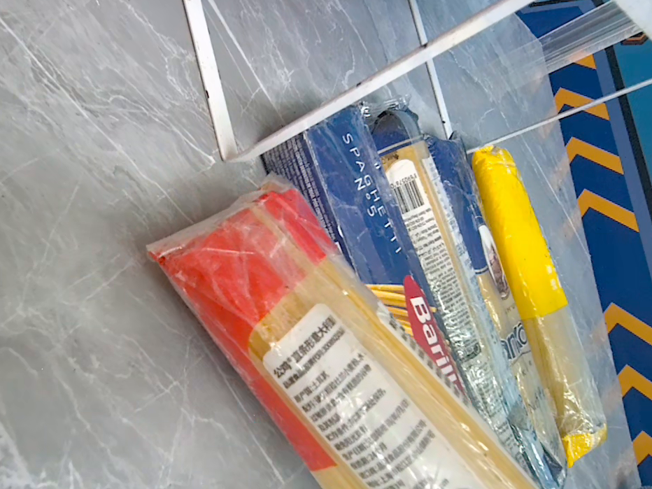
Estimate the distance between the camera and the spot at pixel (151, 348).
18.4 centimeters
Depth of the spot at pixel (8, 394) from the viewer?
13.8 centimeters
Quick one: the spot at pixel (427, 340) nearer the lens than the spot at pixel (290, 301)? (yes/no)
no
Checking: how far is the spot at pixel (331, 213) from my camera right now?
25.1 centimeters
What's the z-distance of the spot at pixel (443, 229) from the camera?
33.7 centimeters
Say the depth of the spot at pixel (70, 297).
16.2 centimeters
